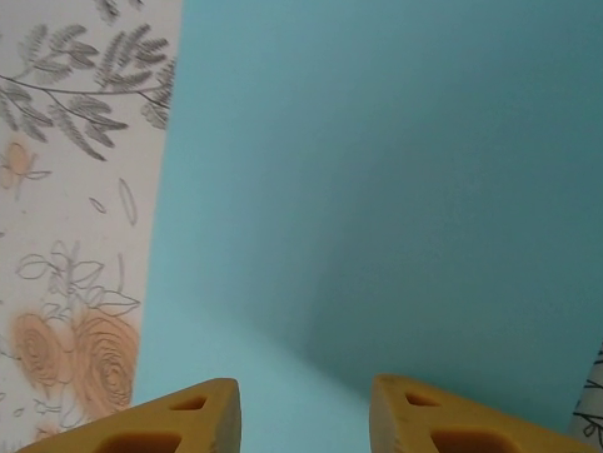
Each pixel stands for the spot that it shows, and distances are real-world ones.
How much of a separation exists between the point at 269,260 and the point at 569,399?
63 millimetres

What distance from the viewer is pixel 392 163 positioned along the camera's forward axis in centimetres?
9.2

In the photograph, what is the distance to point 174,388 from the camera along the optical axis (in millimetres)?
137

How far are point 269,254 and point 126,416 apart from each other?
0.153ft

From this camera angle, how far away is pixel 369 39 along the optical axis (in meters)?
0.091

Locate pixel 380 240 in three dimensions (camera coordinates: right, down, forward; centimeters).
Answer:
(1.5, 0.3, 9.6)

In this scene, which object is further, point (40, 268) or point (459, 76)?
point (40, 268)

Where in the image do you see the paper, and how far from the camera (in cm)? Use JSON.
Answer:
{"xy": [427, 149], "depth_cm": 8.8}

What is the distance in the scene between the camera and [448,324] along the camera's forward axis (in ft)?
0.298

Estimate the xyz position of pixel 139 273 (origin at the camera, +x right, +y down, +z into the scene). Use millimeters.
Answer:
(-45, 13, 137)

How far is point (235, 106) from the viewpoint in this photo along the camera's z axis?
11.0cm

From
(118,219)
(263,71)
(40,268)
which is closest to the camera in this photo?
(263,71)

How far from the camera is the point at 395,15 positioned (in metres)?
0.088

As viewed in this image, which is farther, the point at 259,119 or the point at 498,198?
the point at 259,119

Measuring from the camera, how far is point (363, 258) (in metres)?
0.099

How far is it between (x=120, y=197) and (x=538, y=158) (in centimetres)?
10.6

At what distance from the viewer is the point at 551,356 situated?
8.2cm

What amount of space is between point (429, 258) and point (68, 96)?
0.114 meters
